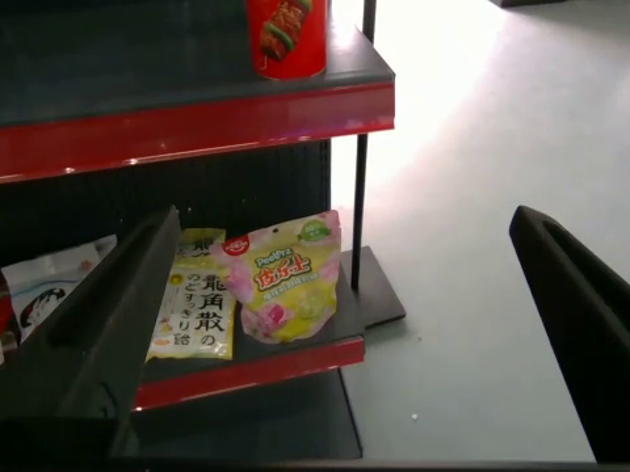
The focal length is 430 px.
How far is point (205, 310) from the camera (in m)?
0.681
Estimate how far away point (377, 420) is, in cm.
114.8
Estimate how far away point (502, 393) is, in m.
1.206
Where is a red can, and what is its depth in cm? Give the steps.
Position in the image: (298, 53)
Edge pixels: (251, 39), (324, 39)
Apparent size = 324 - 251 = 73 px
Physical size ≈ 5.9 cm
Depth = focal length * physical size / apparent size = 430 * 5.9 / 73 = 34.8 cm
